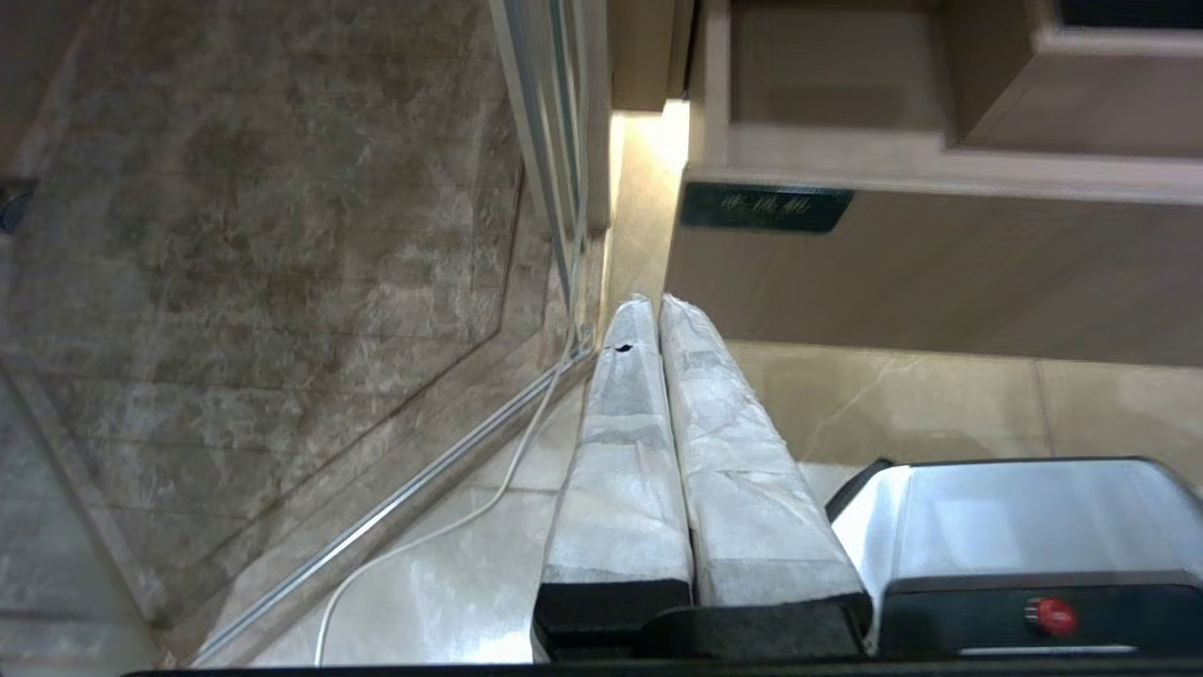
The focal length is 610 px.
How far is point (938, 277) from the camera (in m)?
0.402
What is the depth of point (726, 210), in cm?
33.7
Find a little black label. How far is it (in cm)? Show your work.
Location: (766, 207)
Edge pixels: (682, 203), (845, 212)
Apparent span = sqrt((845 - 682)^2 + (212 - 203)^2) = 163 px
Real span: about 9.2 cm
Depth = focal length * real span / apparent span = 610 * 9.2 / 163 = 34.4 cm
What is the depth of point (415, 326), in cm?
69.1
